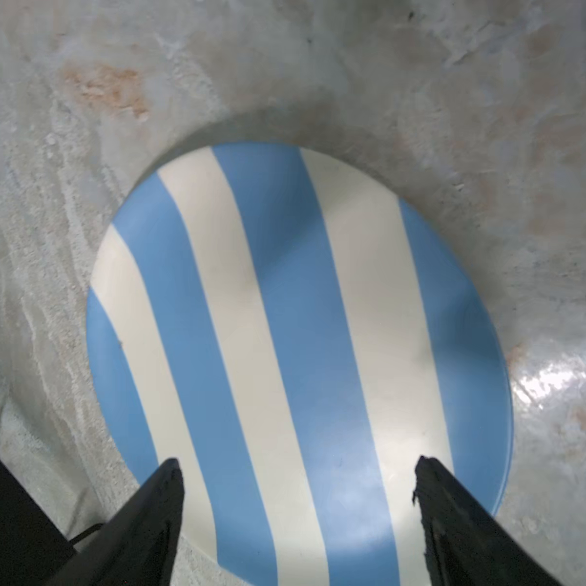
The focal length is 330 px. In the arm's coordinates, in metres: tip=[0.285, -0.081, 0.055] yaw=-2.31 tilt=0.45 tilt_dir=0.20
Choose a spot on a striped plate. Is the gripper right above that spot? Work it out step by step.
Striped plate: at (295, 357)
Spot straight below the gripper: (338, 392)
Gap right in the picture: about -0.020 m
Gap up in the picture: about 0.012 m
Picture right, in the arm's axes = (cos(yaw), sin(yaw)) = (cos(-2.31), sin(-2.31)) = (-0.674, -0.739)
Picture up, in the arm's axes = (-sin(yaw), cos(yaw)) = (0.739, -0.674)
Move = gap right * picture right + gap up * picture up = -0.020 * (-0.674, -0.739) + 0.012 * (0.739, -0.674) = (0.022, 0.007) m
Goal = tip + move = (0.285, -0.081) + (0.022, 0.007) = (0.307, -0.074) m
Length of the move = sqrt(0.022^2 + 0.007^2) = 0.023 m
Lined up (within 0.02 m)? 0.023 >= 0.02, so no
